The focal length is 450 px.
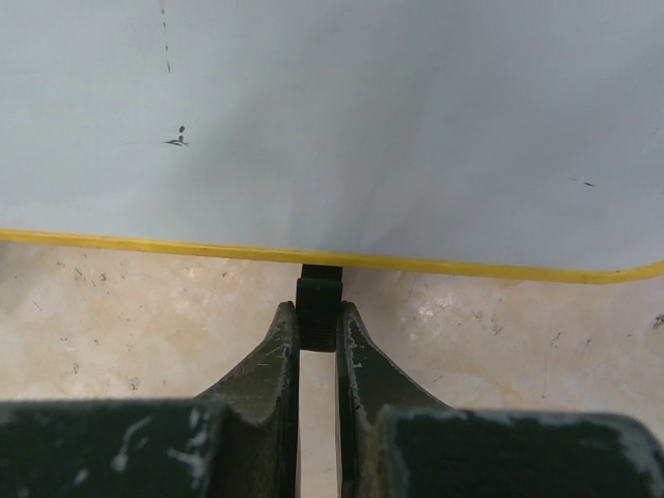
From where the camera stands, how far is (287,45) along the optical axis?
0.310 ft

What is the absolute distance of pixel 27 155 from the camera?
0.123 metres

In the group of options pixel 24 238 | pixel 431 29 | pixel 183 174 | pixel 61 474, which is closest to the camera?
pixel 61 474

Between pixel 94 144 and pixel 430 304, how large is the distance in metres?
0.120

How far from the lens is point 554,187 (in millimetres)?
119

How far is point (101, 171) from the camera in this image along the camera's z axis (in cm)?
12.5

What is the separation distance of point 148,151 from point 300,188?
0.041 m

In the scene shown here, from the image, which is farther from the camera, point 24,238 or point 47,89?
point 24,238

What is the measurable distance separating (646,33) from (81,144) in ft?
0.440

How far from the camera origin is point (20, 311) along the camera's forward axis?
17.6 centimetres

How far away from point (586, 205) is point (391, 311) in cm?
7.4

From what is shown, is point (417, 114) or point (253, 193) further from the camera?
point (253, 193)

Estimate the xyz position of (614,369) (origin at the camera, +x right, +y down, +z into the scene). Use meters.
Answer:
(0.106, 0.045, 0.165)

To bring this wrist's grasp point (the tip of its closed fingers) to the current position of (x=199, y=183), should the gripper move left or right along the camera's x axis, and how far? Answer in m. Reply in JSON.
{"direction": "left", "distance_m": 0.034}

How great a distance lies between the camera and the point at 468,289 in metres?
0.164

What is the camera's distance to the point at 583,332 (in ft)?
0.538

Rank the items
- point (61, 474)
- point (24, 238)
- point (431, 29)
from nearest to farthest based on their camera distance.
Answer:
point (61, 474), point (431, 29), point (24, 238)

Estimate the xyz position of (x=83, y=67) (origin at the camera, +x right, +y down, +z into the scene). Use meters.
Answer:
(-0.056, -0.041, 0.102)

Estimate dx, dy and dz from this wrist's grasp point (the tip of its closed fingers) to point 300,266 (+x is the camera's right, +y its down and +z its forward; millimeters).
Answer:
(-9, -15, 18)

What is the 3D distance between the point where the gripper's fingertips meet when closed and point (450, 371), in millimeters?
57

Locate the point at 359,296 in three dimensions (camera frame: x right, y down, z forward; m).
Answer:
(0.010, 0.018, 0.167)

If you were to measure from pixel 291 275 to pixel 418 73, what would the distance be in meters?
0.092

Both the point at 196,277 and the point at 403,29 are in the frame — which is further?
the point at 196,277

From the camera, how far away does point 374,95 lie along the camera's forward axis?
10.2 centimetres

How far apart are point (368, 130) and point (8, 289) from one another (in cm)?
15.8

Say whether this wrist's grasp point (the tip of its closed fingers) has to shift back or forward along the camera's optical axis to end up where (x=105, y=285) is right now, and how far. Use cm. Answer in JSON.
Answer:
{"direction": "forward", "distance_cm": 2.4}

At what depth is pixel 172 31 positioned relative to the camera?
94mm
